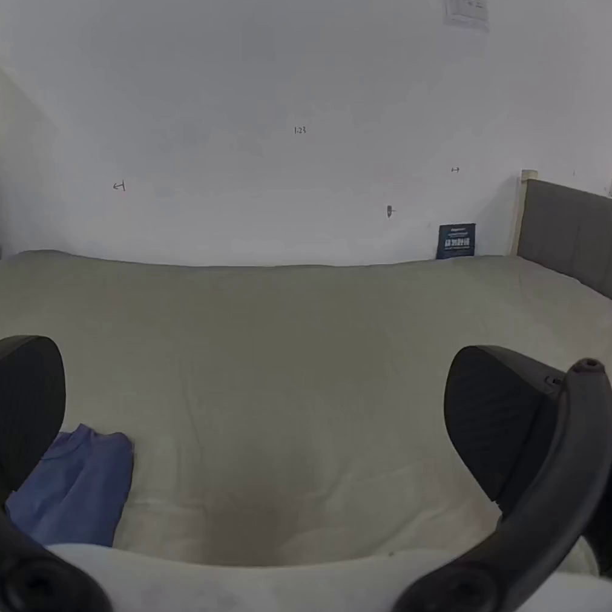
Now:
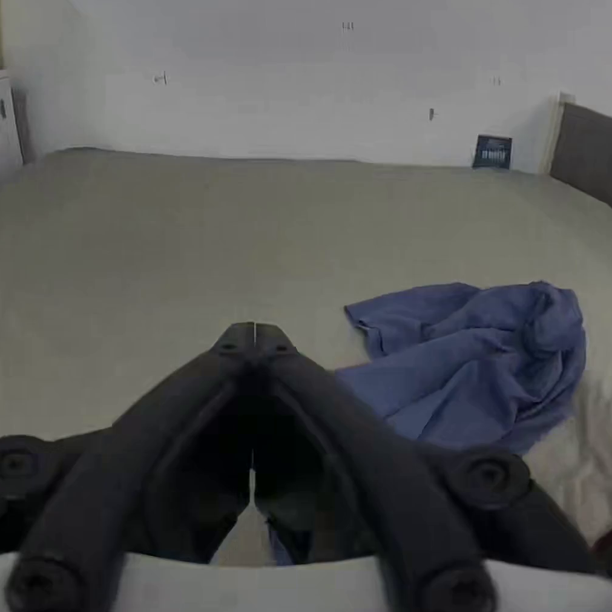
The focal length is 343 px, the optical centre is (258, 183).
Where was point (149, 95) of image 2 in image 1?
[109, 202]
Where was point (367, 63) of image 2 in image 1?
[321, 166]
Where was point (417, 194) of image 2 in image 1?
[373, 299]
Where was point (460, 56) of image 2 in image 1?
[416, 150]
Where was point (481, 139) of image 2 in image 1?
[443, 229]
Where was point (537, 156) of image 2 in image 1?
[503, 238]
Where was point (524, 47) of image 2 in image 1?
[482, 131]
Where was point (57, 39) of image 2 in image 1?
[23, 140]
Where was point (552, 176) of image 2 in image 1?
[520, 256]
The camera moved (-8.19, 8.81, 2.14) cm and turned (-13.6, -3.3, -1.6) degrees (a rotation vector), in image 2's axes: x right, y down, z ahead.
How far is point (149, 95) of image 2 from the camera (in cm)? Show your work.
In image 1: (109, 202)
Lens distortion: too large to triangulate
Depth by eye ≈ 117.5 cm
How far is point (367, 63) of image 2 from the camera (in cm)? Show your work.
In image 1: (321, 166)
Lens distortion: too large to triangulate
Depth by eye ≈ 109.2 cm
